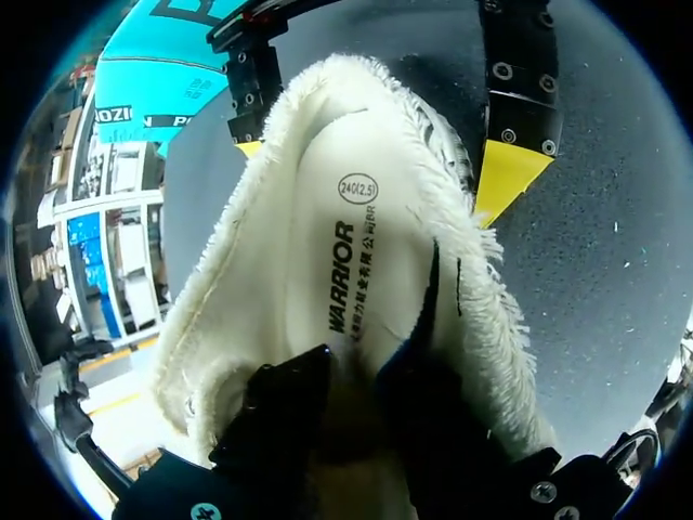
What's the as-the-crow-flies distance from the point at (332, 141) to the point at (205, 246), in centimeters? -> 20.2 cm
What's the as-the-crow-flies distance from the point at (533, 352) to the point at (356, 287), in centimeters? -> 8.7 cm
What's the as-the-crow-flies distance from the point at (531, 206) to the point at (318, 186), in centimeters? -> 8.5 cm
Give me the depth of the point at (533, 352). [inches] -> 2.9 in
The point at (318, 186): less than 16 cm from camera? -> yes
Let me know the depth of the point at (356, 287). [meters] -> 0.090 m
